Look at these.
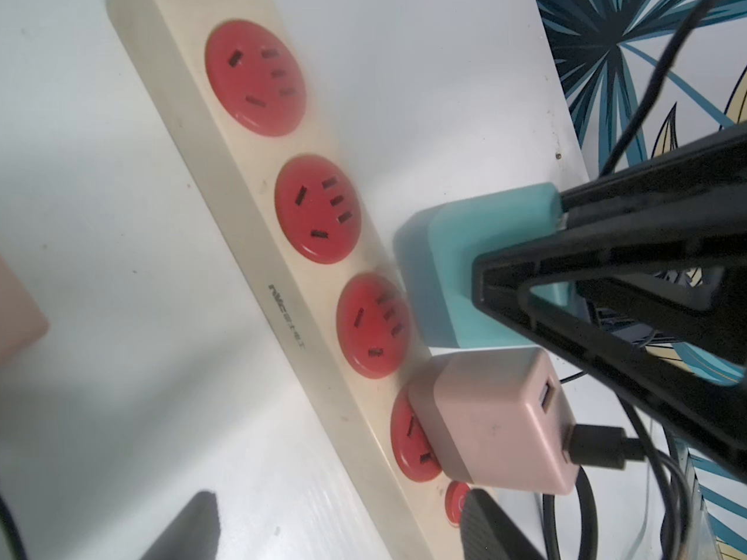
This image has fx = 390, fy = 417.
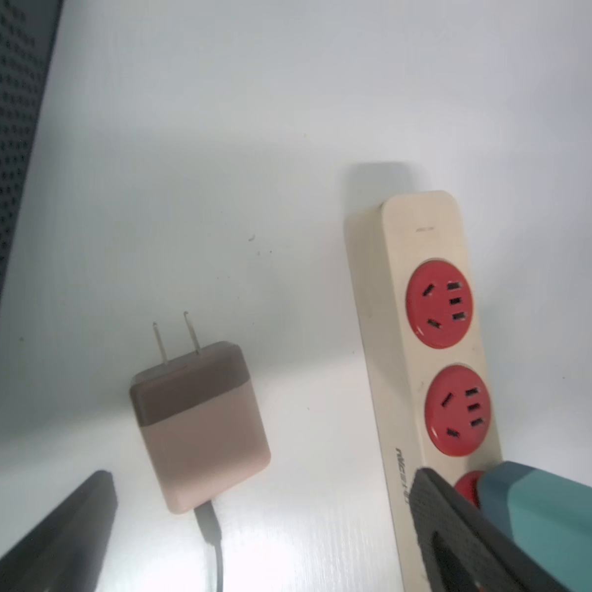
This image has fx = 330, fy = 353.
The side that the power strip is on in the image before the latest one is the left.
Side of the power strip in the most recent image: right.
